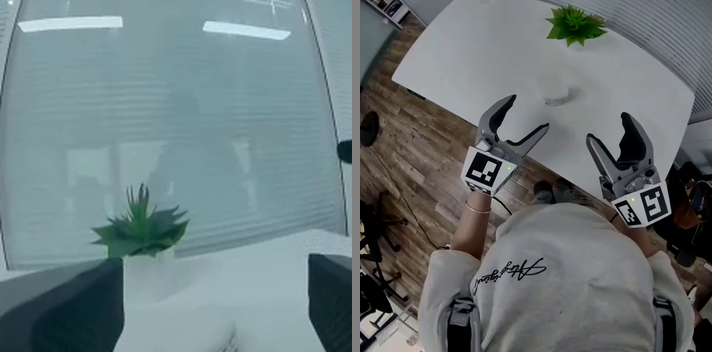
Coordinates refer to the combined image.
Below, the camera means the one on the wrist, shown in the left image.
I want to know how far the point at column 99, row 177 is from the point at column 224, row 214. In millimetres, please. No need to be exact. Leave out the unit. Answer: 360
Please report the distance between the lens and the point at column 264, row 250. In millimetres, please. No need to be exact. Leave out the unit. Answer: 568
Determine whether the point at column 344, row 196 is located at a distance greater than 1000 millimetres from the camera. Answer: No.
